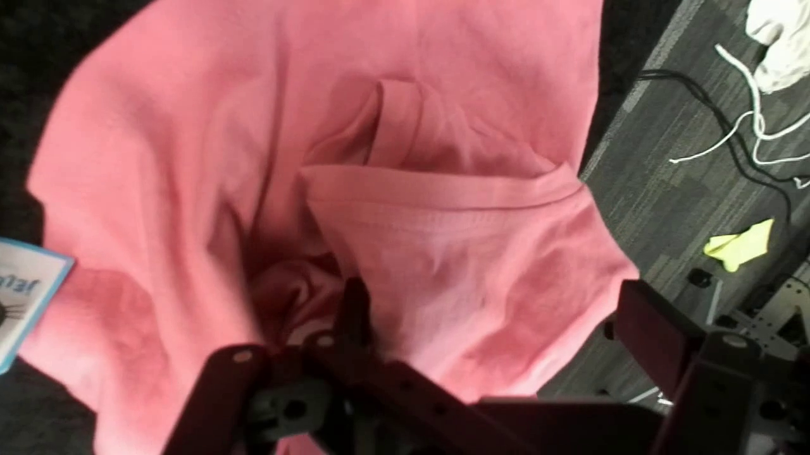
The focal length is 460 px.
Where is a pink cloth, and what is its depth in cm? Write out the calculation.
Position in the image: (299, 144)
Edge pixels: (45, 241), (574, 172)
Apparent size = √((574 - 45)² + (241 - 172)²) = 533 px
True size ≈ 18.6 cm
Depth = focal length × true size / apparent size = 460 × 18.6 / 533 = 16.1 cm
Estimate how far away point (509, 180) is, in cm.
16.2
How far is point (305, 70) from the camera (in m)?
0.153
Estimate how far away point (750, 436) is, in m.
0.079
